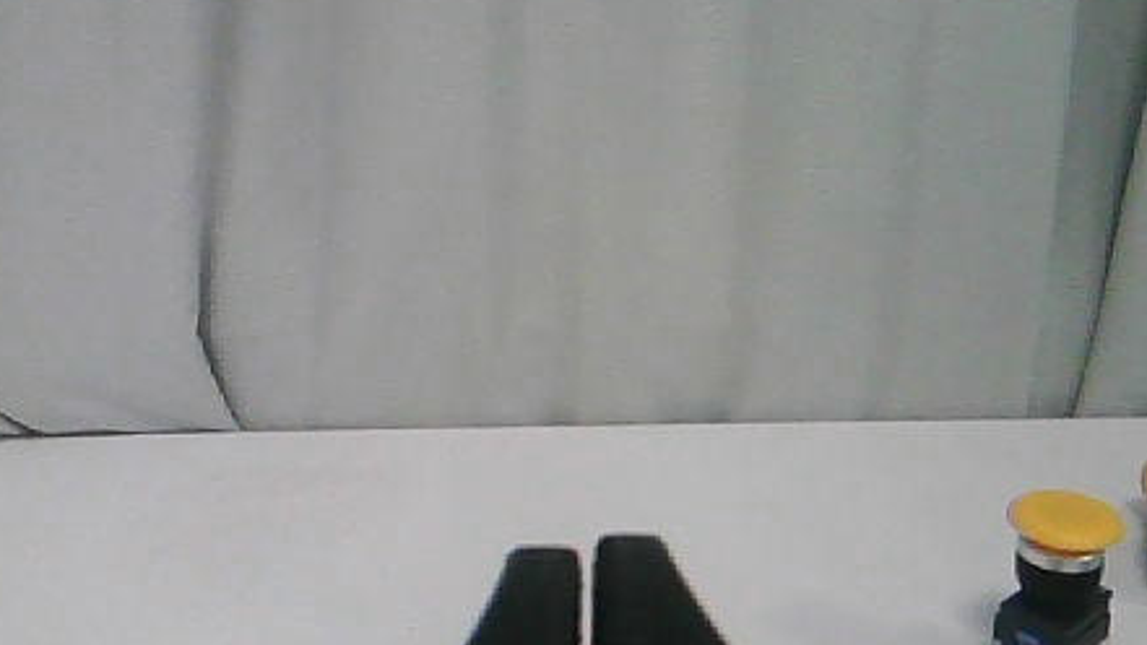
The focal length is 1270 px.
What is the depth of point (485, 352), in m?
0.667
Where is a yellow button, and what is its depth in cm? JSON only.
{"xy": [1070, 524], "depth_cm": 44.8}
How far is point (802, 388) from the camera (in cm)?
69.0
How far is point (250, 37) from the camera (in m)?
0.596
